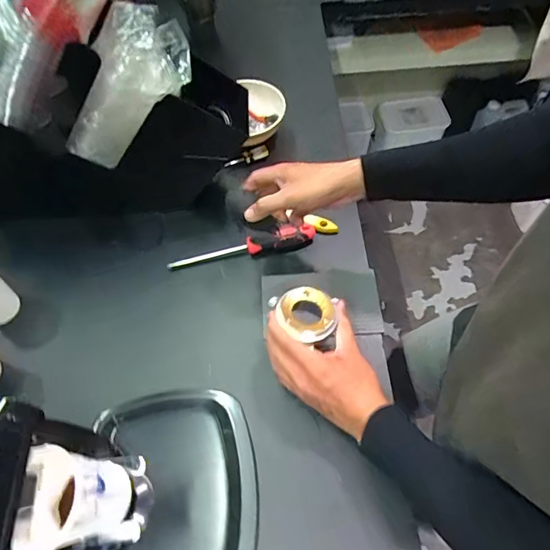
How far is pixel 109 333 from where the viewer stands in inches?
24.83

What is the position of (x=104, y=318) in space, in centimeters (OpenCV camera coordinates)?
(-25.5, 6.5, 62.5)

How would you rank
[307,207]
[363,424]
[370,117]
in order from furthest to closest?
[370,117] > [307,207] > [363,424]

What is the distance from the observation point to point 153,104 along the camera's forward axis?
484 mm

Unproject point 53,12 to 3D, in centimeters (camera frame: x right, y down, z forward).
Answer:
(-22.1, -26.1, 41.8)

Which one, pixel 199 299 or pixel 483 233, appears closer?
pixel 199 299

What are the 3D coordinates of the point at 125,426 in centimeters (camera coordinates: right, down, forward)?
(-18.5, 18.9, 52.0)

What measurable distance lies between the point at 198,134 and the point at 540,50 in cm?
103.7

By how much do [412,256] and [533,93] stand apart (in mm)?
827

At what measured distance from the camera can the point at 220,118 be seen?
606mm

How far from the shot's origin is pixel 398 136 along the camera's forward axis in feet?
6.340

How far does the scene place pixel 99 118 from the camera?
510 millimetres

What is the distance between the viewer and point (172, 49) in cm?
53.7

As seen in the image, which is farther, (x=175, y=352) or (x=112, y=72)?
(x=175, y=352)

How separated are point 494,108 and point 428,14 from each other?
80.1cm

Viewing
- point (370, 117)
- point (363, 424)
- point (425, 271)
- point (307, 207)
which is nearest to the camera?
point (363, 424)

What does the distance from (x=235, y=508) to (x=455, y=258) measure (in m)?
1.495

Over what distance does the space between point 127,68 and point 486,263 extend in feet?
5.303

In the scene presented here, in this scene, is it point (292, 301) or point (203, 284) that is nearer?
point (292, 301)

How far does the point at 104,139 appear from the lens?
54.4cm

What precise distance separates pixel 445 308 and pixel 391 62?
0.912m

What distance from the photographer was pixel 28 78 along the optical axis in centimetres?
46.8

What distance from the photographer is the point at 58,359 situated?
61.3 centimetres
